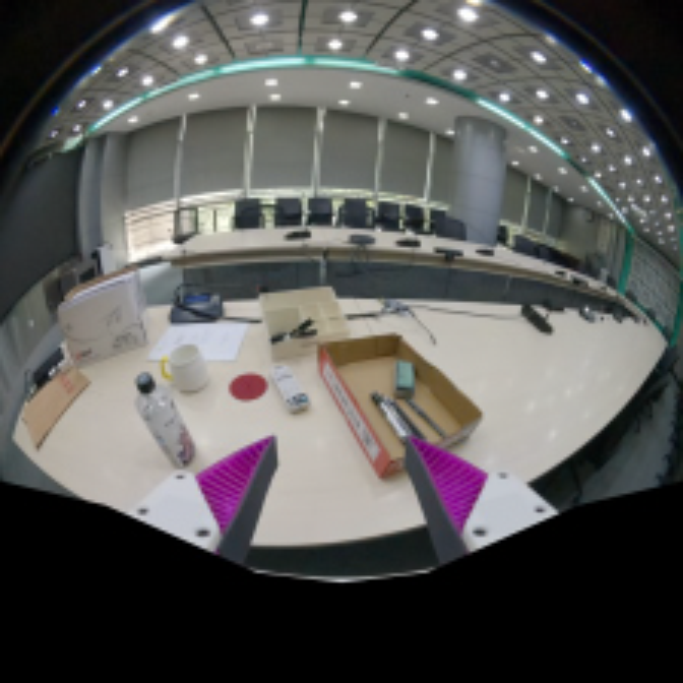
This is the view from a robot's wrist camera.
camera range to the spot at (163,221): 3.81 m.
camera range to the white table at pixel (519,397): 0.60 m.
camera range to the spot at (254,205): 3.93 m.
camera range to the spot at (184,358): 0.56 m.
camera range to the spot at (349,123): 3.96 m.
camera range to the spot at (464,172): 3.40 m.
